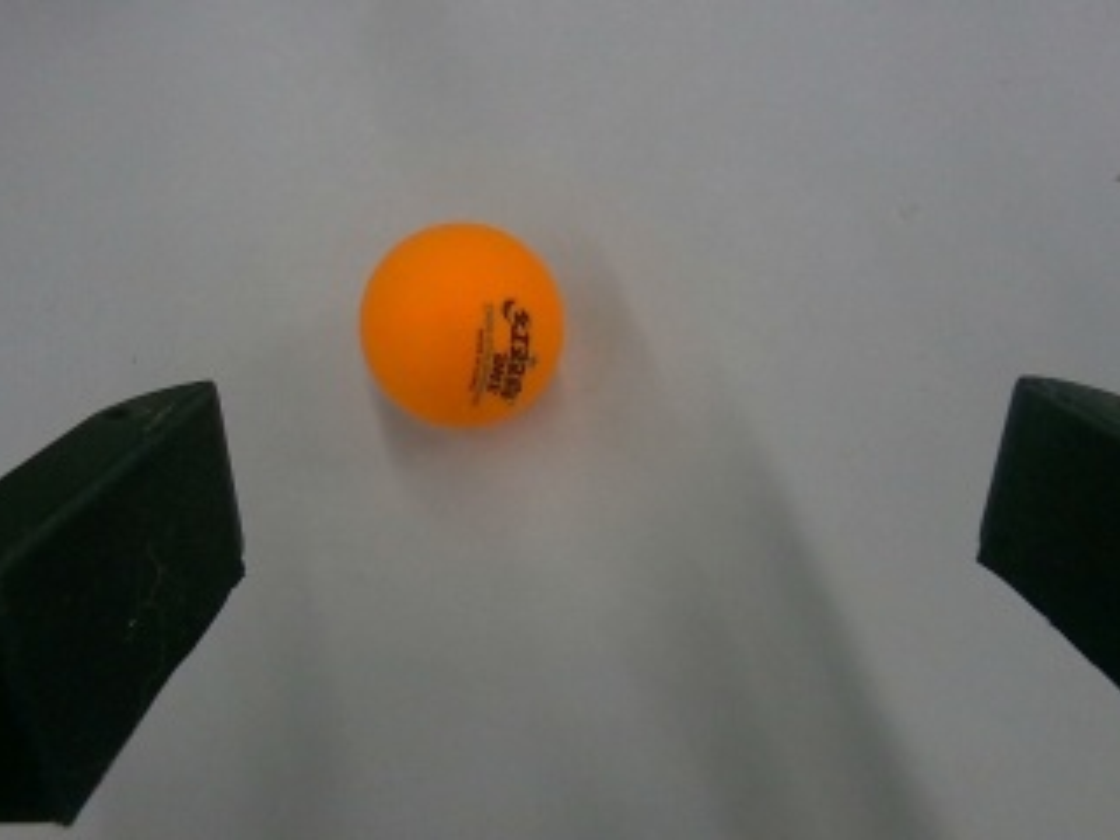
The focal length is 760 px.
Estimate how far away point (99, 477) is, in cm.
6.6
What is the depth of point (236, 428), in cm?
17.2
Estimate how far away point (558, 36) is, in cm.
19.7
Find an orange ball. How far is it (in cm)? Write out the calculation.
Position in the image: (460, 306)
Edges: (462, 225), (462, 425)
Apparent size = 425 - 225 = 200 px
Actual size ≈ 3.7 cm
Depth = focal length × actual size / apparent size = 760 × 3.7 / 200 = 14.1 cm
